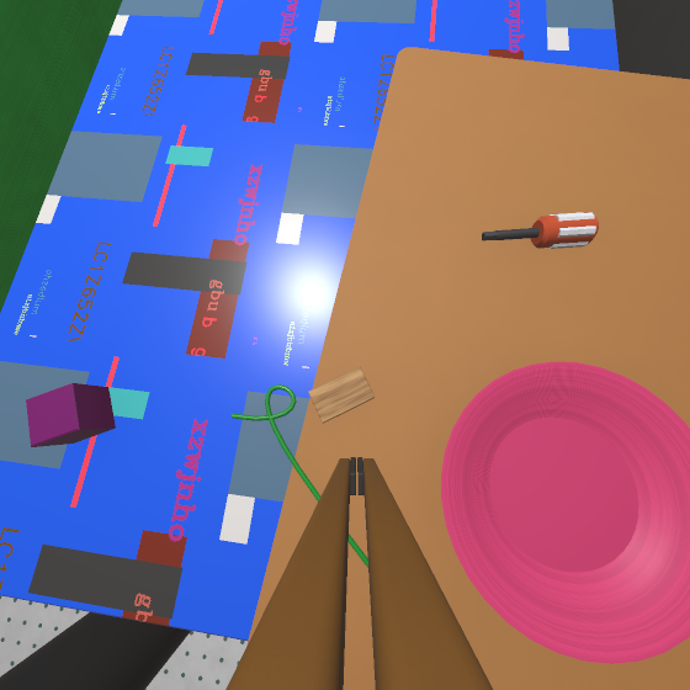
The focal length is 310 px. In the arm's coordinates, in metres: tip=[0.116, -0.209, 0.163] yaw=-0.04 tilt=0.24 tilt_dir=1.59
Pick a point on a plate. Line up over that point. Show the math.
Plate: pixel (574, 510)
Where the gripper would land: (358, 447)
Offset right in the image ≈ 0.147 m
Offset up in the image ≈ -0.039 m
Image right, in the arm's axes = (cos(yaw), sin(yaw)) = (cos(-0.04), sin(-0.04)) = (0.999, -0.040)
Image up, in the arm's axes = (-sin(yaw), cos(yaw)) = (0.040, 0.999)
Move = offset right × image right + offset up × image up = 0.147 × (0.999, -0.040) + (-0.039) × (0.040, 0.999) = (0.145, -0.045) m
New position = tip + move = (0.116, -0.209) + (0.145, -0.045) = (0.261, -0.254) m
Length of the move = √(0.145² + (-0.045)²) = 0.152 m
Lined up to begin with (within 0.02 m)? 0.152 ≥ 0.02, so no
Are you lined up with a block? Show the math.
Block: pixel (341, 394)
Where the gripper would land: (358, 447)
Offset right in the image ≈ -0.011 m
Offset up in the image ≈ 0.039 m
Image right, in the arm's axes = (cos(yaw), sin(yaw)) = (cos(-0.04), sin(-0.04)) = (0.999, -0.040)
Image up, in the arm's axes = (-sin(yaw), cos(yaw)) = (0.040, 0.999)
Move = offset right × image right + offset up × image up = -0.011 × (0.999, -0.040) + 0.039 × (0.040, 0.999) = (-0.009, 0.039) m
New position = tip + move = (0.116, -0.209) + (-0.009, 0.039) = (0.107, -0.170) m
Length of the move = √((-0.009)² + 0.039²) = 0.040 m
Lined up (within 0.02 m)? 0.040 ≥ 0.02, so no
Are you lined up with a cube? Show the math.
Cube: pixel (69, 414)
Where the gripper would land: (358, 447)
Offset right in the image ≈ -0.196 m
Offset up in the image ≈ 0.024 m
Image right, in the arm's axes = (cos(yaw), sin(yaw)) = (cos(-0.04), sin(-0.04)) = (0.999, -0.040)
Image up, in the arm's axes = (-sin(yaw), cos(yaw)) = (0.040, 0.999)
Move = offset right × image right + offset up × image up = -0.196 × (0.999, -0.040) + 0.024 × (0.040, 0.999) = (-0.195, 0.032) m
New position = tip + move = (0.116, -0.209) + (-0.195, 0.032) = (-0.079, -0.177) m
Length of the move = √((-0.195)² + 0.032²) = 0.198 m
Lined up (within 0.02 m)? 0.198 ≥ 0.02, so no
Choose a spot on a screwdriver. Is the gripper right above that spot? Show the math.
Screwdriver: pixel (553, 231)
Where the gripper would land: (358, 447)
Offset right in the image ≈ 0.151 m
Offset up in the image ≈ 0.160 m
Image right, in the arm's axes = (cos(yaw), sin(yaw)) = (cos(-0.04), sin(-0.04)) = (0.999, -0.040)
Image up, in the arm's axes = (-sin(yaw), cos(yaw)) = (0.040, 0.999)
Move = offset right × image right + offset up × image up = 0.151 × (0.999, -0.040) + 0.160 × (0.040, 0.999) = (0.157, 0.154) m
New position = tip + move = (0.116, -0.209) + (0.157, 0.154) = (0.273, -0.055) m
Length of the move = √(0.157² + 0.154²) = 0.220 m
Lined up (within 0.02 m)? 0.220 ≥ 0.02, so no
